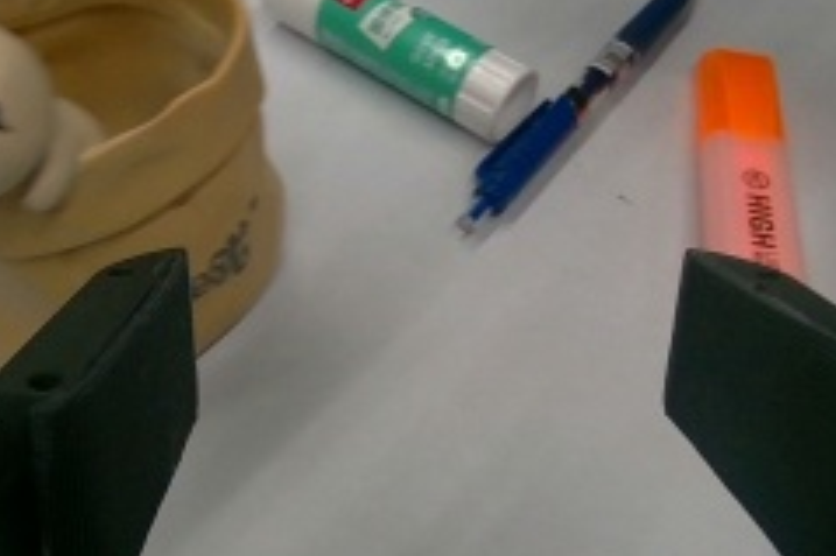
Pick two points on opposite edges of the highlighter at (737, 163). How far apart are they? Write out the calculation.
Physical size ≈ 2.6 cm
Edge pixels: (694, 165), (788, 161)
Apparent size = √((788 - 694)² + (165 - 161)²) = 94 px
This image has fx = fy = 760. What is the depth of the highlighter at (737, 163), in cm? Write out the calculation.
Depth = focal length × physical size / apparent size = 760 × 2.6 / 94 = 21.0 cm
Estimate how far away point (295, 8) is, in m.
0.247
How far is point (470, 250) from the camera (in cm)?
21.6
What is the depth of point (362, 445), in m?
0.183
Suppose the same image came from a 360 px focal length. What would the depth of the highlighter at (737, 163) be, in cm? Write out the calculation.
Depth = focal length × physical size / apparent size = 360 × 2.6 / 94 = 10.0 cm
